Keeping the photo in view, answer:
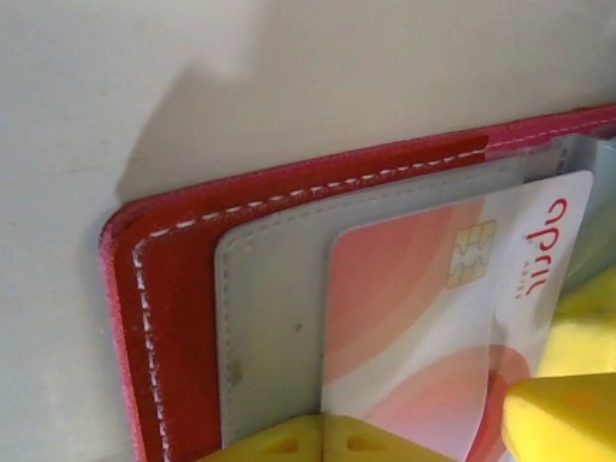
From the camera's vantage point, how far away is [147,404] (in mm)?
70

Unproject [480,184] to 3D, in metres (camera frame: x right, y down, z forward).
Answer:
(0.027, -0.007, 0.087)

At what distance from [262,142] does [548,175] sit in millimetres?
58

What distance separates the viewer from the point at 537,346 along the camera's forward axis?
0.393 feet

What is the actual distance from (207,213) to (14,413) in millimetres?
33

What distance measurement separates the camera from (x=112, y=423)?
7.4 centimetres

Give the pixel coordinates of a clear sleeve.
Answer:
[271, 309]

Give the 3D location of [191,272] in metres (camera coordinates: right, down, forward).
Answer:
(-0.013, 0.005, 0.064)

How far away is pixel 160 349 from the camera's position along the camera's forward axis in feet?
0.220

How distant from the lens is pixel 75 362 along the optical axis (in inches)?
2.60

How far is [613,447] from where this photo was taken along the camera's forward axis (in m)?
0.079

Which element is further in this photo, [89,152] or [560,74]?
[560,74]

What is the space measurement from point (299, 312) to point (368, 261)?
0.040 ft

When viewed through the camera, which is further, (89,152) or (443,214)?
(443,214)

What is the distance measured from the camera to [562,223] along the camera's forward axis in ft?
0.334

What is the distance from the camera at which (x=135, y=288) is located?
0.062 m

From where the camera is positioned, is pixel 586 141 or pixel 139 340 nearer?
pixel 139 340

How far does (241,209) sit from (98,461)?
0.137 feet
